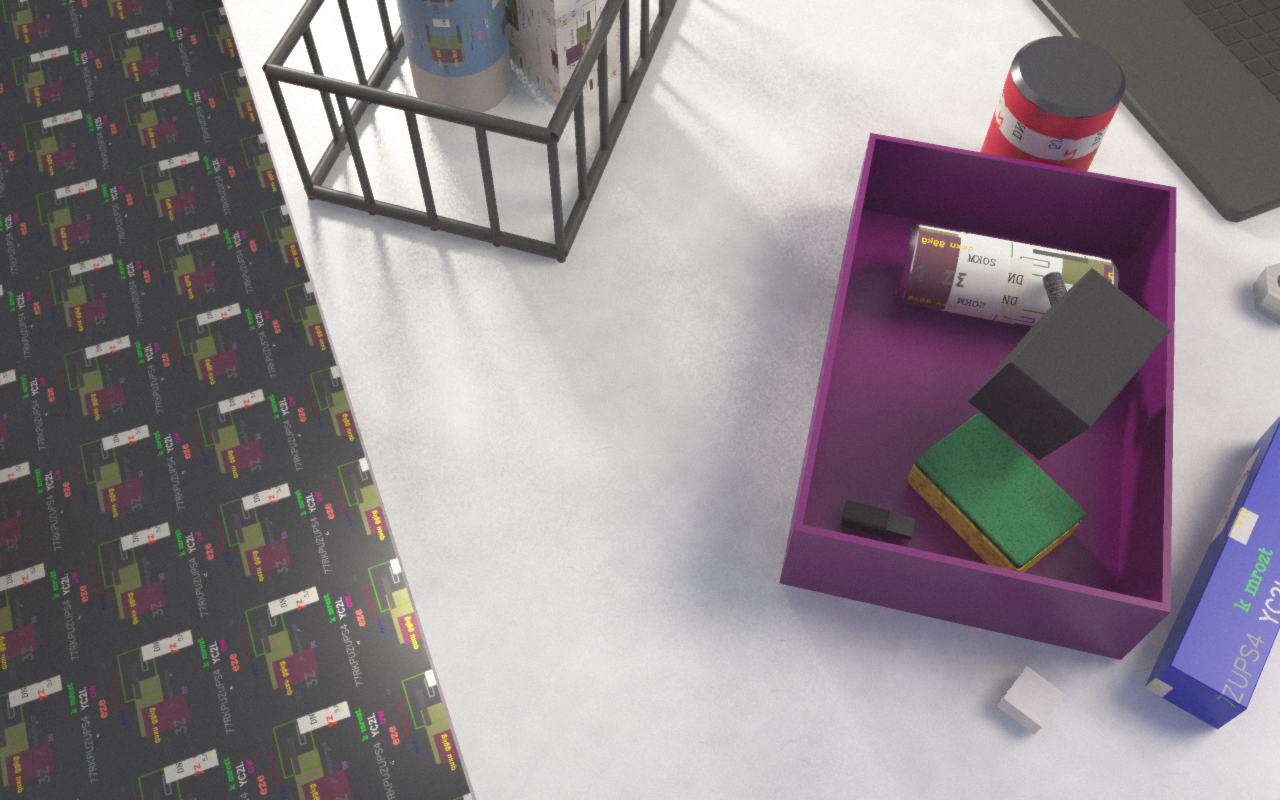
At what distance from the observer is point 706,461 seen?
764 millimetres

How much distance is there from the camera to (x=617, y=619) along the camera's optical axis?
70.9 cm

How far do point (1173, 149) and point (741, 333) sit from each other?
14.19 inches

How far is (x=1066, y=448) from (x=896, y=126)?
0.289 m

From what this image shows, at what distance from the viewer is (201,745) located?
1.510m

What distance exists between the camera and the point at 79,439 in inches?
68.35

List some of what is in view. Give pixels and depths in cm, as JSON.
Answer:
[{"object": "block", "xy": [1031, 700], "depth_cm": 67.0}]

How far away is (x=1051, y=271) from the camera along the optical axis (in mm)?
773

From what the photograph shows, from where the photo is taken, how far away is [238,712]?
153.2 centimetres

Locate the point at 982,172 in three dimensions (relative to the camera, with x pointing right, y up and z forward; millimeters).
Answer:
(229, 152, 809)

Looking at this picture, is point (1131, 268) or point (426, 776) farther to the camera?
point (426, 776)

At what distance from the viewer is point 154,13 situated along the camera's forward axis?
2196 mm

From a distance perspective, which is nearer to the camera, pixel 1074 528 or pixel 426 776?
pixel 1074 528

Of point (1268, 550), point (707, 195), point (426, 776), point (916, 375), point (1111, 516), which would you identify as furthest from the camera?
point (426, 776)

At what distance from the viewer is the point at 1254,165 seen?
2.883 ft

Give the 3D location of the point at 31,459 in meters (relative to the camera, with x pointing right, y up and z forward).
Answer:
(-0.865, -0.085, 1.719)

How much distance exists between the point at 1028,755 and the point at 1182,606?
135 mm

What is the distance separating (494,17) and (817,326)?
1.042ft
